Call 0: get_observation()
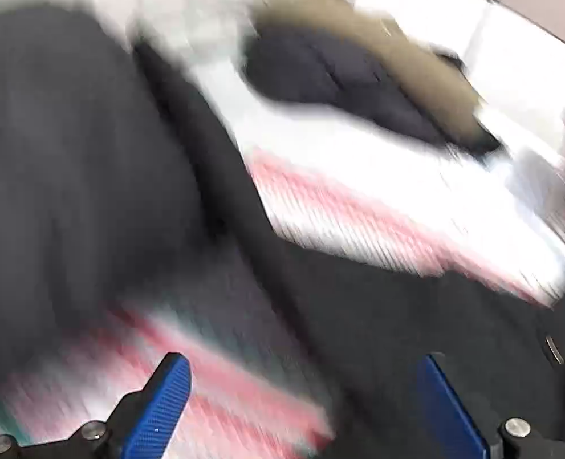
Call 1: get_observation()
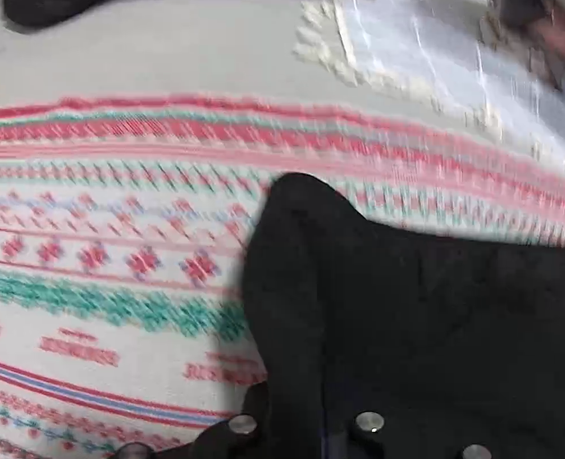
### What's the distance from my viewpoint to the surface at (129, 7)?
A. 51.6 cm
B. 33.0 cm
B

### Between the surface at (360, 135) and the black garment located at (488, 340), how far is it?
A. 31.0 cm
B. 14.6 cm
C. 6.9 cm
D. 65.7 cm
B

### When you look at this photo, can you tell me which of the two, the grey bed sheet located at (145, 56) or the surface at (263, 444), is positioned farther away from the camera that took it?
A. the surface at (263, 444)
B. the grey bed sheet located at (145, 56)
B

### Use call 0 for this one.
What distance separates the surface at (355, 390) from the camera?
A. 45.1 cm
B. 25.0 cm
B

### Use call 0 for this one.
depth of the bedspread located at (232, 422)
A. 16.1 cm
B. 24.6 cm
B

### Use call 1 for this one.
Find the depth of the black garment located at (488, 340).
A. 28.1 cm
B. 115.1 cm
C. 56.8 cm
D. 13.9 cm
D

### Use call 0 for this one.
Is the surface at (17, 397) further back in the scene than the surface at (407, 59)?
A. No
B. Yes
A

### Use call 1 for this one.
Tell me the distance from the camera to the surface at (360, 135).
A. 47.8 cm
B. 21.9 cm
B

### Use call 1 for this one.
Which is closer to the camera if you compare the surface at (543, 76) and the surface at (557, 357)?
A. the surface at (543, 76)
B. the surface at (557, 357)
B

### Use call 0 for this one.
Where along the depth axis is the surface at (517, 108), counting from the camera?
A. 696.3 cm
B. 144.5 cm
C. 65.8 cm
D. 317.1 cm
B

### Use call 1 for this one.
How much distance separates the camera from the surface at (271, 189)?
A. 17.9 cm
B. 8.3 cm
A

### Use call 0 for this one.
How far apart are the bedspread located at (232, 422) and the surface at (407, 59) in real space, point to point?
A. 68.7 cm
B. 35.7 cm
A

